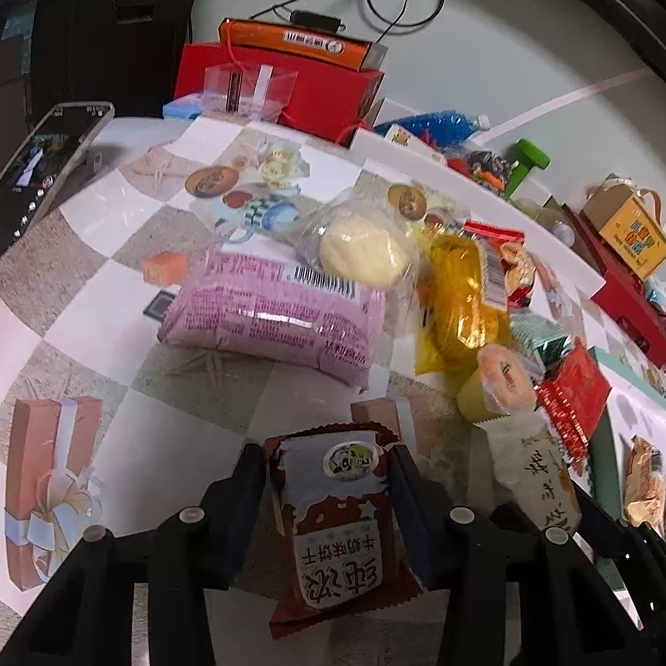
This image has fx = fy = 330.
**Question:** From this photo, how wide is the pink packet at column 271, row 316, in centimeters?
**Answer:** That'd be about 4.8 cm.

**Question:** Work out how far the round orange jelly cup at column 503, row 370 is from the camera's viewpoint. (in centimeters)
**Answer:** Its depth is about 16.1 cm.

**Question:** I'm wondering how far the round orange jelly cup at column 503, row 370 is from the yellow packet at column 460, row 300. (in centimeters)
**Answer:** Estimated: 4.9 cm.

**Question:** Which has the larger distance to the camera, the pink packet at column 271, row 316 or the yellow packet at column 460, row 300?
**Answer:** The yellow packet, I'd say.

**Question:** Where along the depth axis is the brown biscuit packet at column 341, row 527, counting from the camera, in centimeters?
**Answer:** I'd estimate 10.9 cm.

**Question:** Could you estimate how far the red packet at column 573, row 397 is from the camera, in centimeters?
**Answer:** I'd say 18.1 cm.

